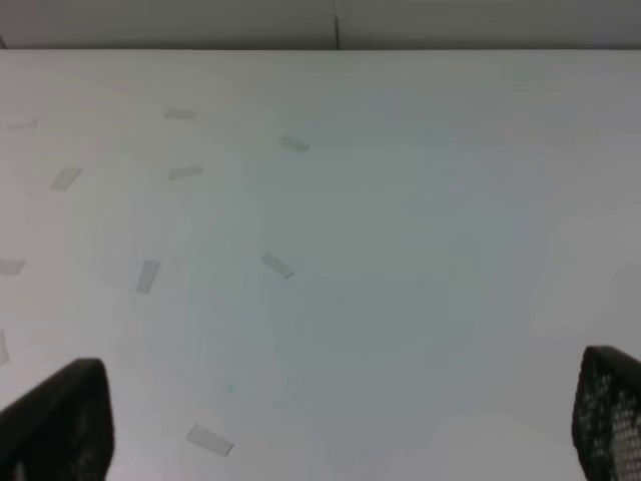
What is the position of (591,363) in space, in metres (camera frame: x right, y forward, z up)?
(0.051, 0.117, -0.023)

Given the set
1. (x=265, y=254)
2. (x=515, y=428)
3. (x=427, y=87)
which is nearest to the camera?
(x=515, y=428)

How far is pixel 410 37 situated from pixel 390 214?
237 millimetres

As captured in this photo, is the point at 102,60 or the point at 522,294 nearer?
the point at 522,294

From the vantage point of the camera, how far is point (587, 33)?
607 millimetres

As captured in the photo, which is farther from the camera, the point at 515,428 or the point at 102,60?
the point at 102,60

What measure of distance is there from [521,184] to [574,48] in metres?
0.211

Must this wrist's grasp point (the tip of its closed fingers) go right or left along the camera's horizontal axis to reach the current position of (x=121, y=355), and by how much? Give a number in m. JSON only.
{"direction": "left", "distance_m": 0.140}

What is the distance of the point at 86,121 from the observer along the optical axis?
0.589m

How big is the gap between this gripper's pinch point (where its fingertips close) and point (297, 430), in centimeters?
27.5

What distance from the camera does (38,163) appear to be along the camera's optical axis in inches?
21.73

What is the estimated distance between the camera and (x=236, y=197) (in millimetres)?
513

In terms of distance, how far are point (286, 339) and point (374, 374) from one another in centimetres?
6.5

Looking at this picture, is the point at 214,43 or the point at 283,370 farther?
the point at 214,43

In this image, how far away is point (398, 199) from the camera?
19.74 inches

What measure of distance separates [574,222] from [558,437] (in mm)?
177

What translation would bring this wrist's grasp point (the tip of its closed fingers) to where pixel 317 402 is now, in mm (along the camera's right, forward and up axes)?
(-5, 272, -73)

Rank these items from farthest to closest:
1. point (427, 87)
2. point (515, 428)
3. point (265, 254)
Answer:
1. point (427, 87)
2. point (265, 254)
3. point (515, 428)

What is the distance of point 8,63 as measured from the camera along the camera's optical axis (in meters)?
0.662

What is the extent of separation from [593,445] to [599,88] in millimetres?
538

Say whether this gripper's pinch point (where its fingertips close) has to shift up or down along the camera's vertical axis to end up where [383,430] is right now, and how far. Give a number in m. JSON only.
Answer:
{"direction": "down", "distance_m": 0.087}

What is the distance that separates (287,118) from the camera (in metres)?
0.576

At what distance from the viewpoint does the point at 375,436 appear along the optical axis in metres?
0.376

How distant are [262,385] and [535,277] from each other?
8.24 inches

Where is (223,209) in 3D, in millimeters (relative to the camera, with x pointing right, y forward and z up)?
(-82, 504, 26)

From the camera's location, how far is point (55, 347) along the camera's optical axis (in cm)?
42.8

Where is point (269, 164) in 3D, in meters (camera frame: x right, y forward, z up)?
(-0.046, 0.537, 0.067)
